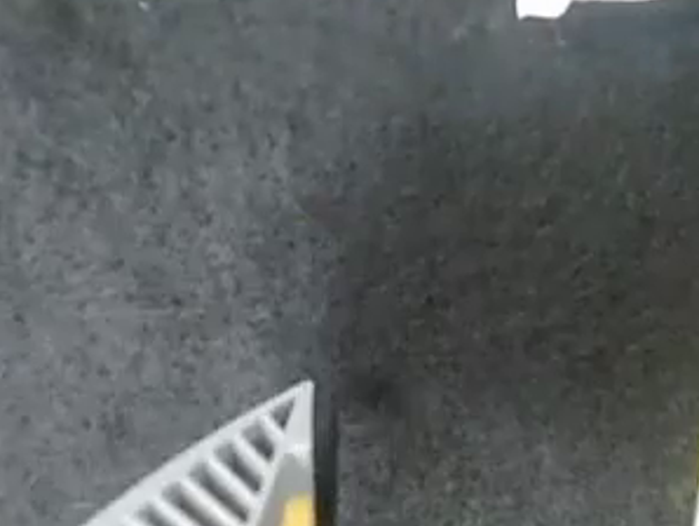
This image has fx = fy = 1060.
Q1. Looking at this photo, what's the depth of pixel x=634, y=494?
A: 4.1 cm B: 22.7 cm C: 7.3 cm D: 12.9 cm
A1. D

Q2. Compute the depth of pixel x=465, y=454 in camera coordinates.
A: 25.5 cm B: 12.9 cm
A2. B

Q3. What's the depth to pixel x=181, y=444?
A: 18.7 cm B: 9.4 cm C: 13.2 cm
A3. C

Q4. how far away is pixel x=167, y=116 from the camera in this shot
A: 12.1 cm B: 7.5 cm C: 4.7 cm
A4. A

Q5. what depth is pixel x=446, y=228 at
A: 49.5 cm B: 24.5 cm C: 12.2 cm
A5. C

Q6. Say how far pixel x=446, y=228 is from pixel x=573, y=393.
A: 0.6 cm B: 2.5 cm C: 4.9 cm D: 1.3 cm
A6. B

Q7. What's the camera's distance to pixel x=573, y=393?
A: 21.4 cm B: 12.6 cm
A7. B

